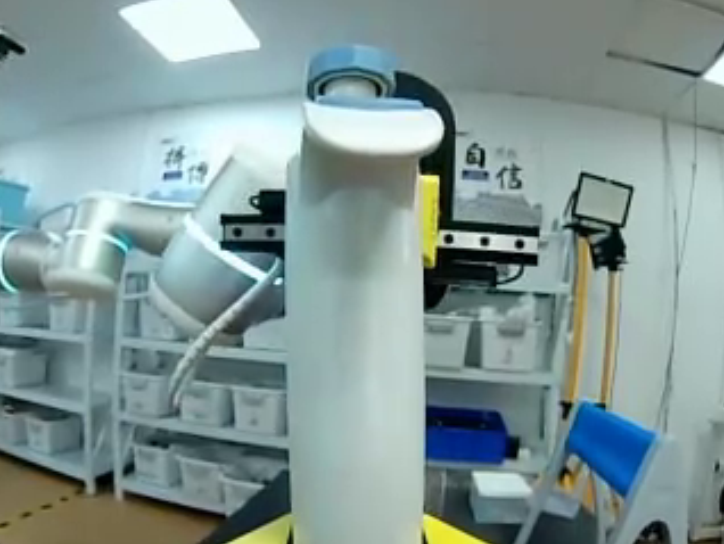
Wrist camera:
For this image, determine the depth of the spot at pixel column 288, row 492.
A. 1.60 m B. 0.91 m
=> B. 0.91 m
Could you estimate how far the spot at pixel column 622, row 160 is from the camera?
A. 1.47 m B. 2.64 m C. 4.74 m
=> B. 2.64 m
Quick one: depth of the spot at pixel column 497, row 349?
A. 0.70 m B. 2.06 m C. 0.41 m D. 1.20 m
=> B. 2.06 m
I'm checking: the spot at pixel column 556, row 353 further than 3.2 m from the camera?
A. Yes B. No
=> B. No
What's the distance from my viewpoint to the spot at pixel column 486, row 372?
A. 0.47 m B. 2.07 m C. 0.99 m D. 4.33 m
=> B. 2.07 m
Give me the depth of the spot at pixel column 483, row 244.
A. 0.10 m B. 0.20 m C. 0.05 m D. 0.39 m
=> B. 0.20 m
